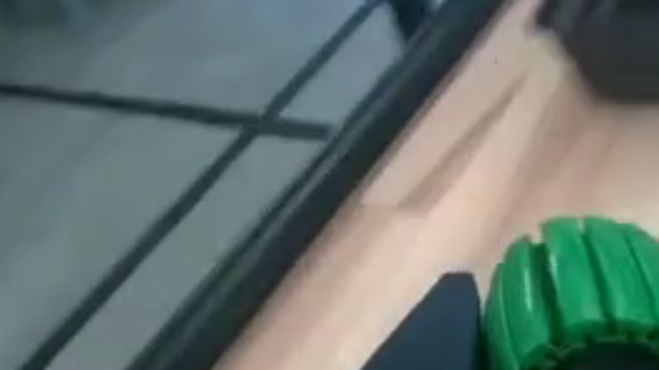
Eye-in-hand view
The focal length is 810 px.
Need depth of the spot at column 130, row 192 from the camera.
(A) 226 cm
(B) 106 cm
(C) 482 cm
Answer: A
Check whether the spot at column 1, row 175 lies at a greater depth than the spot at column 441, row 90.
(A) No
(B) Yes
Answer: B
How far is the spot at column 543, row 26 from where the picture was taken?
(A) 64 cm
(B) 17 cm
(C) 33 cm
Answer: C
Need to know the nearer one: the spot at column 274, row 93 or the spot at column 426, row 33.
(A) the spot at column 426, row 33
(B) the spot at column 274, row 93
Answer: A
What's the range from the camera to the spot at column 254, row 95?
(A) 130 cm
(B) 237 cm
Answer: B
What's the straight distance from the spot at column 441, row 90 over to the spot at column 254, row 95?
(A) 358 cm
(B) 109 cm
(C) 60 cm
(D) 198 cm
Answer: D
